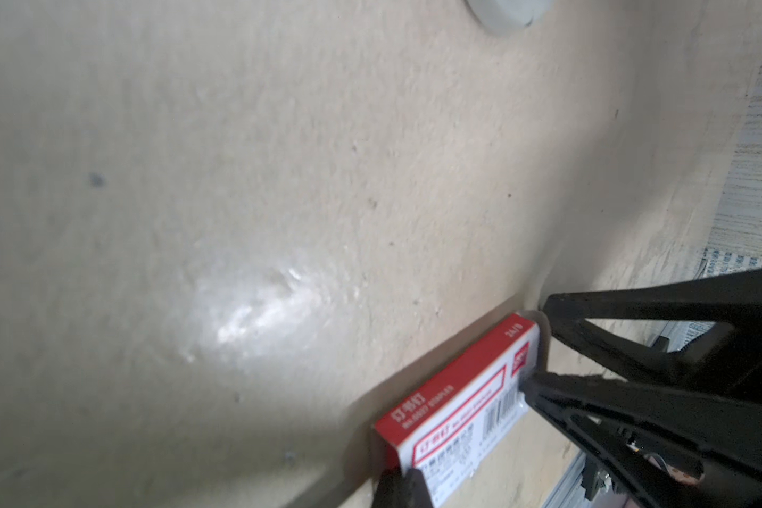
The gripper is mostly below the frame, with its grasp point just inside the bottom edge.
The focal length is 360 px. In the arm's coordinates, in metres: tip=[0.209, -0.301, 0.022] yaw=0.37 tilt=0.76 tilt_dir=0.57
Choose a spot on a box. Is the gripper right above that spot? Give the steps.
Box: at (451, 421)
Spot straight below the gripper: (372, 468)
Gap right in the picture ≈ 0.020 m
Gap up in the picture ≈ 0.012 m
Picture right, in the arm's axes = (cos(yaw), sin(yaw)) = (cos(0.37), sin(0.37)) = (0.932, 0.362)
Picture up, in the arm's axes = (-sin(yaw), cos(yaw)) = (-0.362, 0.932)
Move = gap right * picture right + gap up * picture up = 0.020 * (0.932, 0.362) + 0.012 * (-0.362, 0.932) = (0.014, 0.018) m
Target = tip + move = (0.209, -0.301) + (0.014, 0.018) = (0.223, -0.283) m
Length of the move = sqrt(0.014^2 + 0.018^2) = 0.023 m
Lined up (within 0.02 m)? 0.023 >= 0.02, so no
